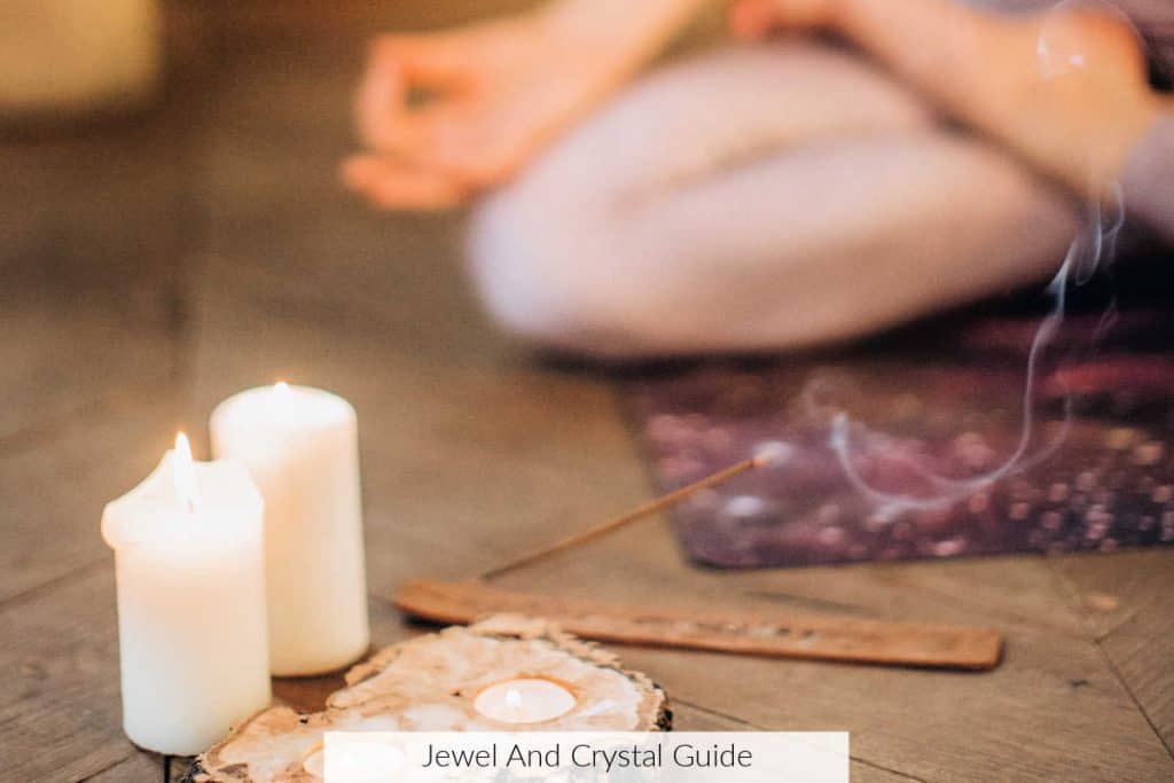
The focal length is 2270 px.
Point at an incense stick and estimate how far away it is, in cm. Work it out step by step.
Position in the image: (636, 515)
Opposite edges: (482, 578), (777, 453)
Size in the image = √((777 - 482)² + (578 - 453)²) = 320 px
Real size ≈ 13.4 cm
Distance from the camera = focal length × real size / size in the image = 2270 × 13.4 / 320 = 95.1 cm
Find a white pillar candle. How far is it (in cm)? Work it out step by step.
Position in the image: (189, 601)
Opposite edges: (185, 439), (189, 753)
Size in the image = √((189 - 185)² + (753 - 439)²) = 314 px
Real size ≈ 11.2 cm
Distance from the camera = focal length × real size / size in the image = 2270 × 11.2 / 314 = 81.0 cm
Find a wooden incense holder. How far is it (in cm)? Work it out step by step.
Position in the image: (717, 627)
Opposite edges: (392, 599), (998, 655)
Size in the image = √((998 - 392)² + (655 - 599)²) = 609 px
Real size ≈ 24.0 cm
Distance from the camera = focal length × real size / size in the image = 2270 × 24.0 / 609 = 89.5 cm
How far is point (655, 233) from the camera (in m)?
1.137
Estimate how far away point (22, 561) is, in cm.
94.4
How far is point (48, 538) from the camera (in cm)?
96.4
